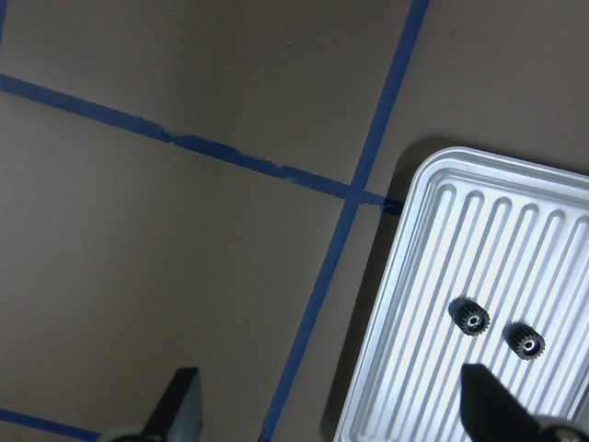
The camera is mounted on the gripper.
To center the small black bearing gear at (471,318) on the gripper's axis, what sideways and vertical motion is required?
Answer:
11.2 centimetres to the right, then 2.4 centimetres down
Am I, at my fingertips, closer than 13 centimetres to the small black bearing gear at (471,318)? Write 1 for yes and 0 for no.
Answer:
0
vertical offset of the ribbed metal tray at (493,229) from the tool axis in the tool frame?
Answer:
4.0 centimetres up
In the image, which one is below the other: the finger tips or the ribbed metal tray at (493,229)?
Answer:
the finger tips
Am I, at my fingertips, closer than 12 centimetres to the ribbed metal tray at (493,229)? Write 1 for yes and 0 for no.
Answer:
0
